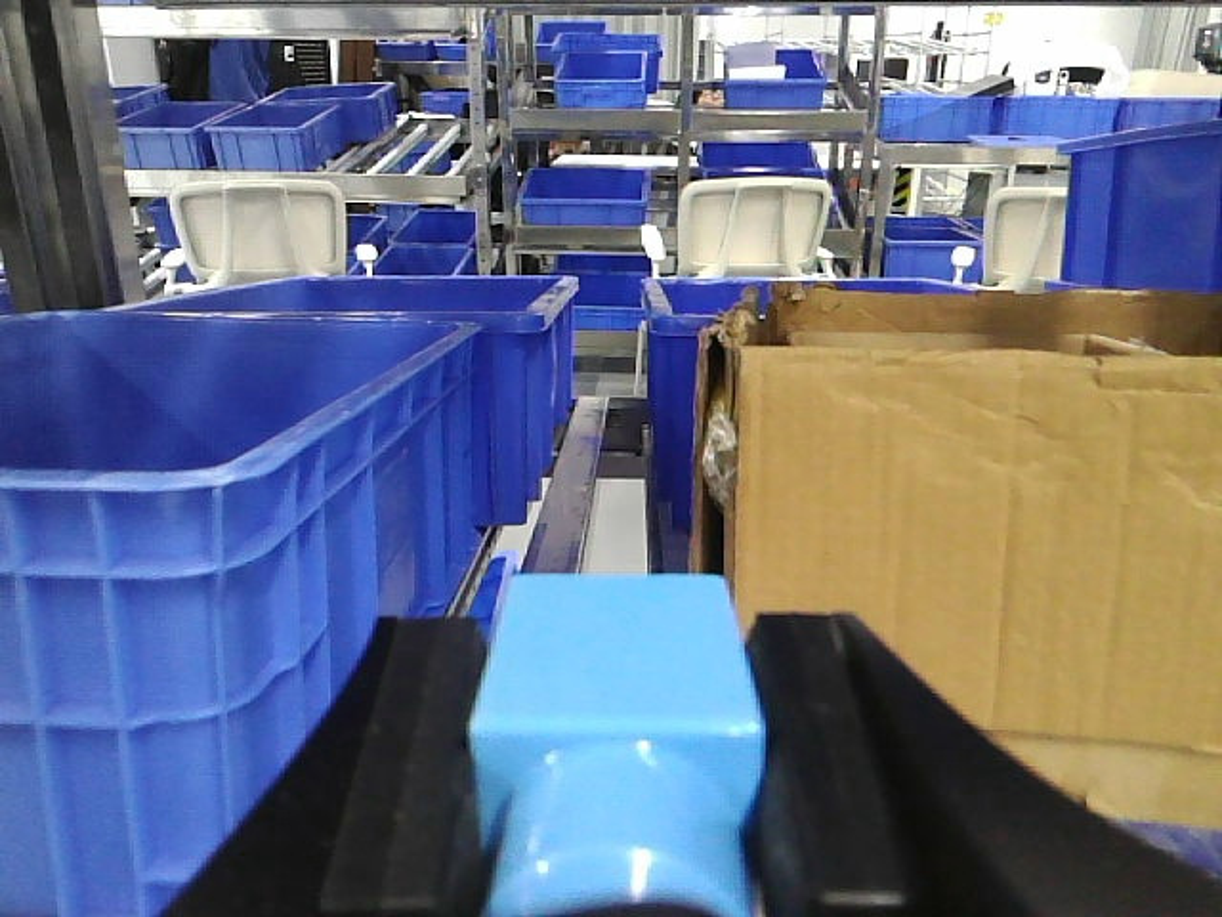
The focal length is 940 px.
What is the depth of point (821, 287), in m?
0.66
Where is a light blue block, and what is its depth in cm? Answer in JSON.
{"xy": [617, 725], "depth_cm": 8.9}
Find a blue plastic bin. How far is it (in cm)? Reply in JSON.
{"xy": [1142, 218], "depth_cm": 84.1}
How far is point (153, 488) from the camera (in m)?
0.27
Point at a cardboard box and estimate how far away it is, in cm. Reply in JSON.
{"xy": [1012, 507], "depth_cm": 36.9}
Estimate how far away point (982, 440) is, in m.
0.36
